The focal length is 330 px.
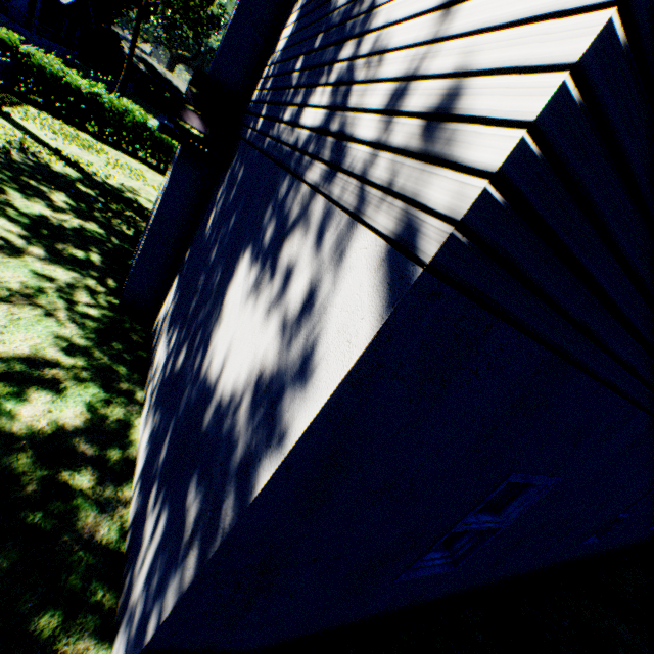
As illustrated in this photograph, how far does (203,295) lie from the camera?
11.7ft

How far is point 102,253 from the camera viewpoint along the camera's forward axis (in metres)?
6.99

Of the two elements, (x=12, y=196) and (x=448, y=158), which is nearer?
(x=448, y=158)

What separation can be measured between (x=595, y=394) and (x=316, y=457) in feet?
6.88

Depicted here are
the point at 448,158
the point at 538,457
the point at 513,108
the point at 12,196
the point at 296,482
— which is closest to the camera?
the point at 513,108

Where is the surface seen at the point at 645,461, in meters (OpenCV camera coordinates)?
(3.95, 1.67, 4.05)

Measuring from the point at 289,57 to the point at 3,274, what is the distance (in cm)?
515

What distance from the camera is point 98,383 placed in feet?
14.1

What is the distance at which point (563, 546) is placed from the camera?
5.45 m

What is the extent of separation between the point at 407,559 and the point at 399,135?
3274mm

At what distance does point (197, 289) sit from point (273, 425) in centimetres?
277

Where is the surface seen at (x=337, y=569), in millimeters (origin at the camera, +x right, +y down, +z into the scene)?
(80, 1813, 2443)

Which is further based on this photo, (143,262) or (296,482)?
(143,262)

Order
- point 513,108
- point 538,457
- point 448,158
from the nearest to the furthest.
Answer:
point 513,108 < point 448,158 < point 538,457

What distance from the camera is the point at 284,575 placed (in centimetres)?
217

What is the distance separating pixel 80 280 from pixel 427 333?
664 centimetres

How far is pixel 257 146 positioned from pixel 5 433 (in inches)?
155

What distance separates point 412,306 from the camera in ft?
4.00

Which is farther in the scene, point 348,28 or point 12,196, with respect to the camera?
point 12,196

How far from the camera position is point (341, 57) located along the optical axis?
2416mm

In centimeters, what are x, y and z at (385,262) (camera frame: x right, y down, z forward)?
(24, -26, 131)

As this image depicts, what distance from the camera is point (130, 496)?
133 inches

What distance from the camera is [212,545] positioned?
174 centimetres
